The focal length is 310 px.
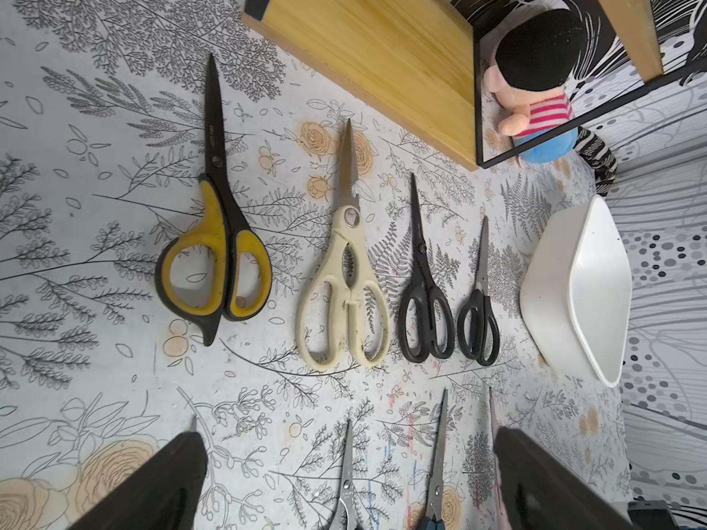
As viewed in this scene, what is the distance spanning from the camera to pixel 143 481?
7.0cm

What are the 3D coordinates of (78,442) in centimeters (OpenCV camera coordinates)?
(-13.2, 8.0, 14.5)

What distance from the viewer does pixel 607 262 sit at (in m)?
0.515

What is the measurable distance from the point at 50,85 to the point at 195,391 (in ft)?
0.557

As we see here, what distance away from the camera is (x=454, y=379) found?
1.050 feet

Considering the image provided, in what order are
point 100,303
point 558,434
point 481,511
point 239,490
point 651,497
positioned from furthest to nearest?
1. point 651,497
2. point 558,434
3. point 481,511
4. point 239,490
5. point 100,303

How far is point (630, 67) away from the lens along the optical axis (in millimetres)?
518

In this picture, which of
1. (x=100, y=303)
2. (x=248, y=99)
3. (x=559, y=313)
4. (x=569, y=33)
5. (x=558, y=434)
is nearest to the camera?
(x=100, y=303)

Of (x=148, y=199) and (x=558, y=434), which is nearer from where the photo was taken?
(x=148, y=199)

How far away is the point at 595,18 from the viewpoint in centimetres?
43.9

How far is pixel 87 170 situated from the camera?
0.162 m

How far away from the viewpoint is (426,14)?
1.195 feet

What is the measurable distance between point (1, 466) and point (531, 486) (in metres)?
0.203

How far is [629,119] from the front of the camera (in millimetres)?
613

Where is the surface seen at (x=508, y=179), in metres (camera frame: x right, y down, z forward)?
(0.217, -0.113, 0.453)

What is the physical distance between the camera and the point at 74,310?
0.497 ft

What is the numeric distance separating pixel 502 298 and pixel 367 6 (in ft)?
1.100

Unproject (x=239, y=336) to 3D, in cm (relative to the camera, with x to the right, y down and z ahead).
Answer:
(-7.3, 4.3, 19.8)

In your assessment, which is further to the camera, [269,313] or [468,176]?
[468,176]

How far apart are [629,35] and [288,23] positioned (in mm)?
246

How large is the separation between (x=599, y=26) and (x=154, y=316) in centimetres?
63.1

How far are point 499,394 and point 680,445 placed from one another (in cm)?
51.0
